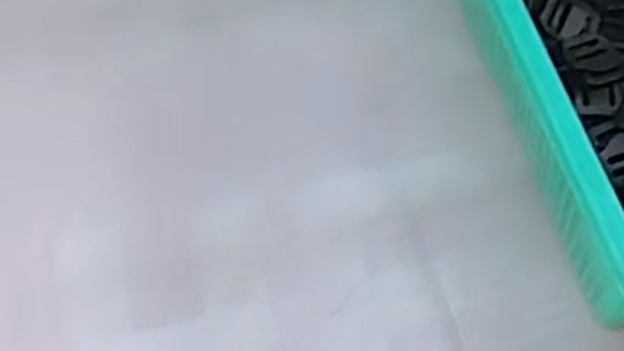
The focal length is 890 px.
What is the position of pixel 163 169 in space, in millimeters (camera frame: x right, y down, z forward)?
(-87, -4, 521)

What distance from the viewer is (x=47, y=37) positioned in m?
0.570

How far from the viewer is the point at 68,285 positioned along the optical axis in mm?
489

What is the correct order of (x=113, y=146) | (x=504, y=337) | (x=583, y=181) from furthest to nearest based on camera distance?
(x=113, y=146), (x=504, y=337), (x=583, y=181)

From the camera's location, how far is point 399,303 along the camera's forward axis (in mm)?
483

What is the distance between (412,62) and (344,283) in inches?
6.15

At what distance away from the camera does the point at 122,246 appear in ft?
1.640

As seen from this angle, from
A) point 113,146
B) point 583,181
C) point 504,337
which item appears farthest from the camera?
point 113,146

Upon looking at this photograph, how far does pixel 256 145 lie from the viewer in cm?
52.7

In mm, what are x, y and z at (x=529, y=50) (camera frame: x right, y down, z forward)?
(102, -59, 413)

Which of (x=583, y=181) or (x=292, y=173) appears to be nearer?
(x=583, y=181)

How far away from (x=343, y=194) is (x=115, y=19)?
194 millimetres

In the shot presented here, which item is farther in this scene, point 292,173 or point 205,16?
point 205,16

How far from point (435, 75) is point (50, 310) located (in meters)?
0.266

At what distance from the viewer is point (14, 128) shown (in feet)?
1.743

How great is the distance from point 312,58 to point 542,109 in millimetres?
192

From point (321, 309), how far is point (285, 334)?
2.4 centimetres

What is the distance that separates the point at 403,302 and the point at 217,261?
0.344 ft

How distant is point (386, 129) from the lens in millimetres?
536

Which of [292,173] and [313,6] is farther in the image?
[313,6]

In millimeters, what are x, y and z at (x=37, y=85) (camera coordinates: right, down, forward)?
(-169, -56, 550)

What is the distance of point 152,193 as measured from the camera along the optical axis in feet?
1.687

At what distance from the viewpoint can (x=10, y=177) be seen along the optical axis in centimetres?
51.7
